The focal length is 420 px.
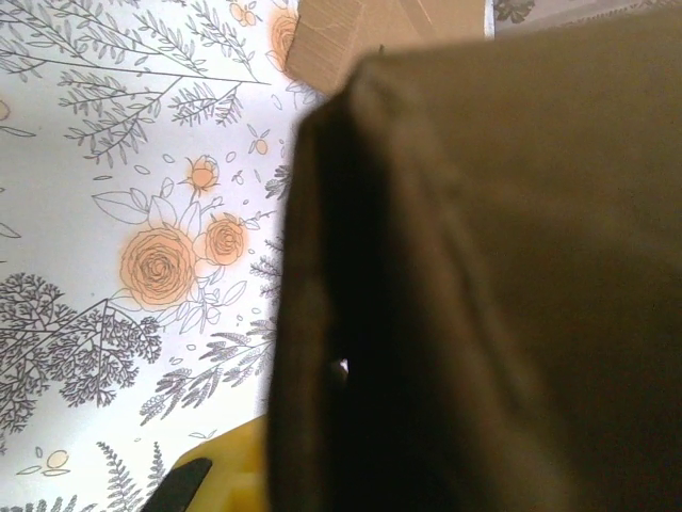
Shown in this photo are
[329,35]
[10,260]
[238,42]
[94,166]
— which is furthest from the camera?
[329,35]

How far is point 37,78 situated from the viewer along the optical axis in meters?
0.163

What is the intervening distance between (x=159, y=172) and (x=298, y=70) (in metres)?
0.127

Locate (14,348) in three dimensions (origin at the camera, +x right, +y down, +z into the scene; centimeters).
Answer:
(-12.8, 3.5, 15.9)

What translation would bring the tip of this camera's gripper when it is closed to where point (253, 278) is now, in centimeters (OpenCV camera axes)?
(-5.8, -2.1, 16.1)

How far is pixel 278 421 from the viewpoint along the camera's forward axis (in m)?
0.075

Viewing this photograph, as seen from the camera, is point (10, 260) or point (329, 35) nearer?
point (10, 260)

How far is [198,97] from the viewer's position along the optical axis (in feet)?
0.727

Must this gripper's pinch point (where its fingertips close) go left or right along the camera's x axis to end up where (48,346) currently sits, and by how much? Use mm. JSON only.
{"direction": "left", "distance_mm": 123}

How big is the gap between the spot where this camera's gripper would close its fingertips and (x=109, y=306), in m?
0.143

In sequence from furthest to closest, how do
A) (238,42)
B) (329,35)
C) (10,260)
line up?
(329,35) → (238,42) → (10,260)

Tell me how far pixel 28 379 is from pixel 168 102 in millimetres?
139

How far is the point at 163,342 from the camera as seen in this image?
20.8 centimetres

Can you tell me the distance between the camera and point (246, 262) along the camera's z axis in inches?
9.88

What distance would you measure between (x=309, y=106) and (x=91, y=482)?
25.0 centimetres

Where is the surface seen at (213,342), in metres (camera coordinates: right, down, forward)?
(-0.074, 0.048, 0.233)

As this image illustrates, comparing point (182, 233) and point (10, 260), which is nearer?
point (10, 260)

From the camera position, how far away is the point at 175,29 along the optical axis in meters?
0.210

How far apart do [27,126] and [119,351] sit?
0.333 ft

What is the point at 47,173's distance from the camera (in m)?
0.166

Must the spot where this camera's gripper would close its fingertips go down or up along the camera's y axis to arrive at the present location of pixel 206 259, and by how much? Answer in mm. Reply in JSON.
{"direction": "up", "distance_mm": 33}

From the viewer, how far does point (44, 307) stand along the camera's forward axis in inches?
6.54

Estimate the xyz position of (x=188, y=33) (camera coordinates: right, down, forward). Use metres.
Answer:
(-0.082, -0.117, 0.216)

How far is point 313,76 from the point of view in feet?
0.932

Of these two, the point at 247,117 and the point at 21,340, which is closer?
the point at 21,340

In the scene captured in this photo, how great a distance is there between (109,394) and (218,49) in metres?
0.188

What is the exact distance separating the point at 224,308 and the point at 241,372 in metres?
0.042
